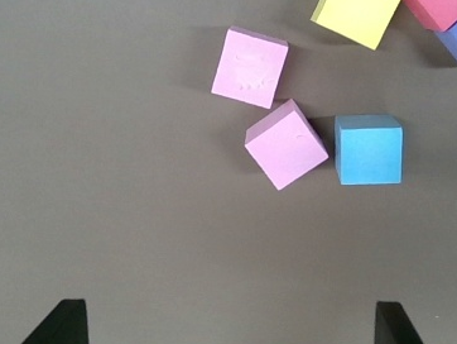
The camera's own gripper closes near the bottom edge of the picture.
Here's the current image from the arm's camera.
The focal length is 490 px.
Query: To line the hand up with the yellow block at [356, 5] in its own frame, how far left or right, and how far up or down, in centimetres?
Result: Go 10 centimetres right and 16 centimetres up.
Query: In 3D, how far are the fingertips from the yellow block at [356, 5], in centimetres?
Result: Approximately 36 centimetres.
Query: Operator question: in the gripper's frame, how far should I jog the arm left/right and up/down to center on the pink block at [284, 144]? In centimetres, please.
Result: Move the gripper 3 centimetres right and 3 centimetres up.
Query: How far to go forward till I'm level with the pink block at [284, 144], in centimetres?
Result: Around 33 centimetres forward.
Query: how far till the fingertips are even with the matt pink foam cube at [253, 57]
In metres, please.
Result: About 0.31 metres along the axis.
